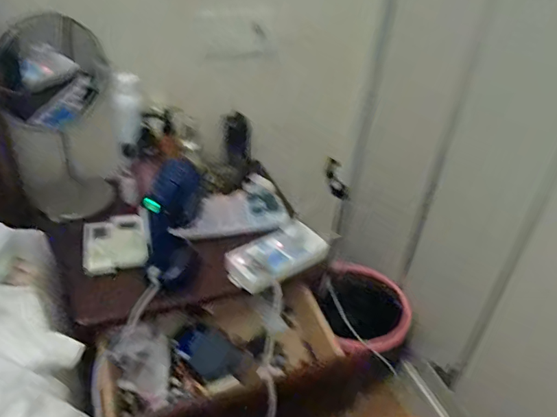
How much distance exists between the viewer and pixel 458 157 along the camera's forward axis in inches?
36.36

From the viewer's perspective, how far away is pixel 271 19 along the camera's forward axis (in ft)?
3.501

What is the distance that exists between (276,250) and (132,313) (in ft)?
0.853

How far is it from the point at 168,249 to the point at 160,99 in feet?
1.247

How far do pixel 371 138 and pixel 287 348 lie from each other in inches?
21.74

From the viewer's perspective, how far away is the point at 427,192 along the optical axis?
101.9cm

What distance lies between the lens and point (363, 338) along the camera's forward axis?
1057 millimetres

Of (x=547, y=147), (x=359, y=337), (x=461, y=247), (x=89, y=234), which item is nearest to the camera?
(x=547, y=147)

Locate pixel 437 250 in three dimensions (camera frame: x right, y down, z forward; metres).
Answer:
(0.342, 0.090, 1.020)

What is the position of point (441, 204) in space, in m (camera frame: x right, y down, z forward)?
(0.339, -0.008, 0.990)

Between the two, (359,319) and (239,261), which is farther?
(359,319)

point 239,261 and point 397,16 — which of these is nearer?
point 239,261

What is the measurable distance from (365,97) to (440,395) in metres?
0.688

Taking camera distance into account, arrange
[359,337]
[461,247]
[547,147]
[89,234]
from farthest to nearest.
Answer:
[359,337]
[461,247]
[89,234]
[547,147]

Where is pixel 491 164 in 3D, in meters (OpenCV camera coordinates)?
(0.384, -0.078, 0.858)

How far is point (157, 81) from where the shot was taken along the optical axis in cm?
101.5

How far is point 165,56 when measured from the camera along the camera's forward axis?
39.94 inches

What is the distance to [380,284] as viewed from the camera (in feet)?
3.500

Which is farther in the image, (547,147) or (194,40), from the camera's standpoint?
(194,40)

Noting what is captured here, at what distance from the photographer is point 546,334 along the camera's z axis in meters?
0.779

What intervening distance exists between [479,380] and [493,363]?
5.4cm

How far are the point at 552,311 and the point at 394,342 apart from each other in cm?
37.2

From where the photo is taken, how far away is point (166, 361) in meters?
0.868
